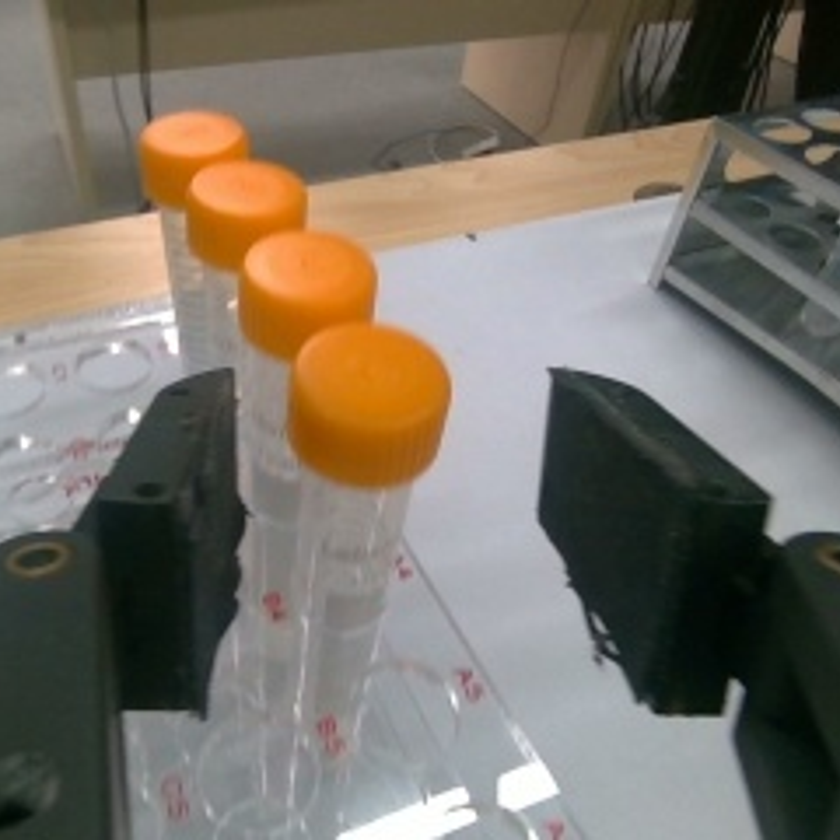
How wide does the hand have to open to take the orange cap seen at (369, 383)? Tell me briefly.
Answer: The orange cap seen at (369, 383) is roughly 19 mm across.
If I'm looking through this camera, how far away is the orange cap seen at (369, 383)? Use a full sentence.
Answer: By my estimate, the orange cap seen at (369, 383) is 94 mm from the camera.
